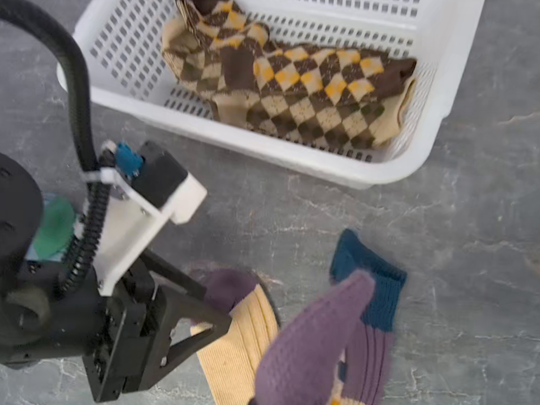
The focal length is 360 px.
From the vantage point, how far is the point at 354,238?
342 mm

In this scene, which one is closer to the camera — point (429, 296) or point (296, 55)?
point (429, 296)

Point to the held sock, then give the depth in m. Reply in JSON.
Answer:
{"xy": [309, 348], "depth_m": 0.085}

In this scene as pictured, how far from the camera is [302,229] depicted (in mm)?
356

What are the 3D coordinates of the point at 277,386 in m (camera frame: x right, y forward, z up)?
(0.002, 0.080, -0.038)

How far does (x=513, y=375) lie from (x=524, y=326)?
3.8 cm

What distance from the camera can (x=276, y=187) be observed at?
38.0cm

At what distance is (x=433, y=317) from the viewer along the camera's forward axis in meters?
0.30

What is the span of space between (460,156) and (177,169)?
0.887ft

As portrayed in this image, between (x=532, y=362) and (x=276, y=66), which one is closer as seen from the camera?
(x=532, y=362)

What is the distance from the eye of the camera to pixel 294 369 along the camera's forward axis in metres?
0.08

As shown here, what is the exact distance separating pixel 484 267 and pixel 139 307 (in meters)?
0.28

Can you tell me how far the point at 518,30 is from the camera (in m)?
0.39

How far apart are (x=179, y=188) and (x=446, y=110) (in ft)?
0.62

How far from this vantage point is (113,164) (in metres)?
0.20

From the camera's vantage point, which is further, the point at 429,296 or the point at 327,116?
the point at 327,116

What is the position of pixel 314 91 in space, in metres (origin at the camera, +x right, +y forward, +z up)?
(0.045, 0.373, 0.104)

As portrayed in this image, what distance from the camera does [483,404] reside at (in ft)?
0.90
